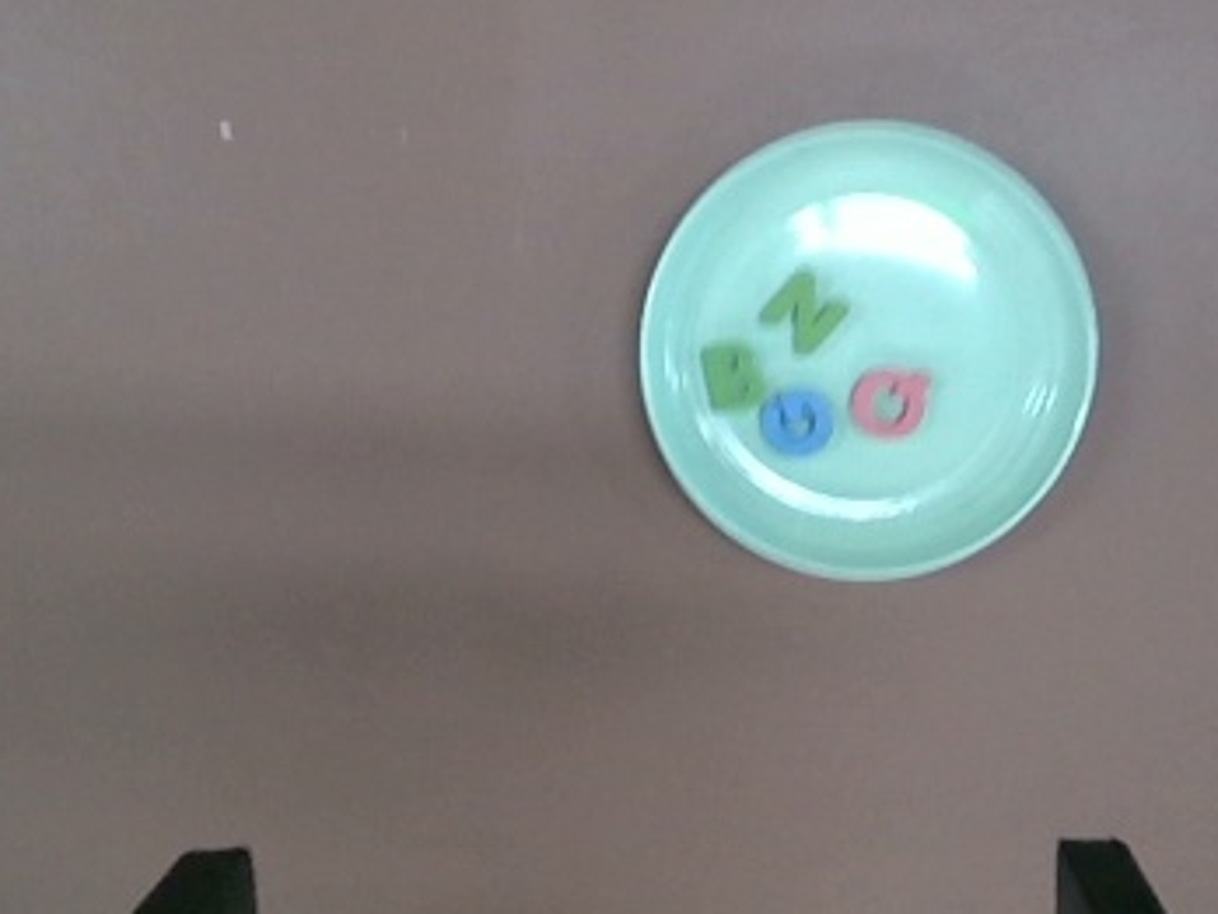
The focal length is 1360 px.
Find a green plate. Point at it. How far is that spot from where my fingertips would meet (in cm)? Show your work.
Where the fingertips would meet: at (658, 866), depth ≈ 16.4 cm
Green plate: at (869, 351), depth ≈ 60.8 cm
Ahead = object depth - fingertip depth = 60.8 - 16.4 = 44.4 cm
Right of the fingertips ≈ 6.6 cm
Down from the fingertips ≈ -6.9 cm
Straight-line distance = sqrt(ahead^2 + right^2 + down^2) = sqrt(44.4^2 + 6.6^2 + (-6.9)^2) = 45.4 cm
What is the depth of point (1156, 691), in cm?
62.2
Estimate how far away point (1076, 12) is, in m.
0.59
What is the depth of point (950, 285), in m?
0.60
